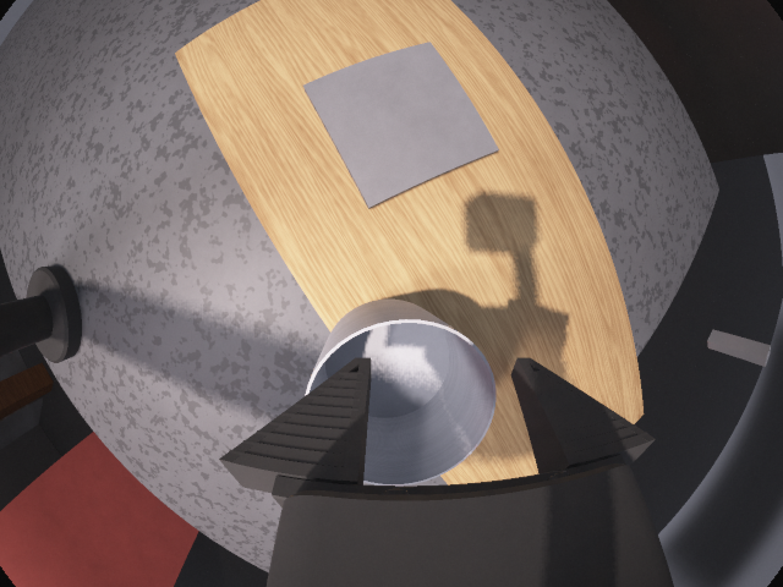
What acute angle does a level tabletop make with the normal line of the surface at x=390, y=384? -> 90°
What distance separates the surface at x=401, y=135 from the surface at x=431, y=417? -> 0.18 m
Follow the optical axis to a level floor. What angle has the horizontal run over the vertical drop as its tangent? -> 10°
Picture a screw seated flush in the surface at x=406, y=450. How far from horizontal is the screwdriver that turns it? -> 1°
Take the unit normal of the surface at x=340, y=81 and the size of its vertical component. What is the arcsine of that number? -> 90°
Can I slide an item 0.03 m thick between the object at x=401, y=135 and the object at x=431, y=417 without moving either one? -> yes
